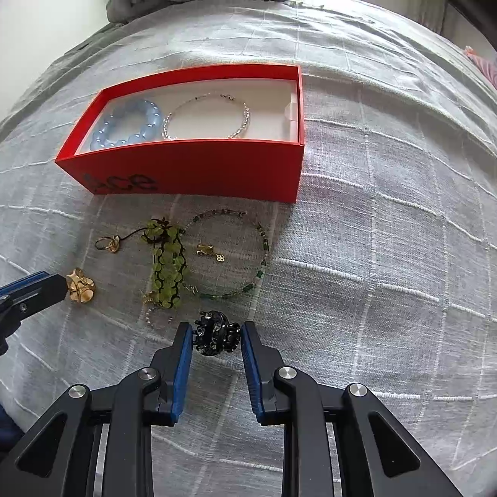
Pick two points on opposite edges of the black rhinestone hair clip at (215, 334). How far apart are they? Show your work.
True size ~ 2.4 cm
Edges: (215, 355), (217, 310)
Size in the image = sqrt((217 - 215)**2 + (355 - 310)**2) = 45 px
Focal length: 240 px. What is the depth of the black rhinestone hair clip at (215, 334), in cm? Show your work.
Depth = focal length * true size / size in the image = 240 * 2.4 / 45 = 12.8 cm
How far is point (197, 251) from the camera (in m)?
0.15
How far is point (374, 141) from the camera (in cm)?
15.1
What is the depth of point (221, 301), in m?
0.14
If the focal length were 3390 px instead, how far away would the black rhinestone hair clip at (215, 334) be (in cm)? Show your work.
Depth = focal length * true size / size in the image = 3390 * 2.4 / 45 = 180.8 cm
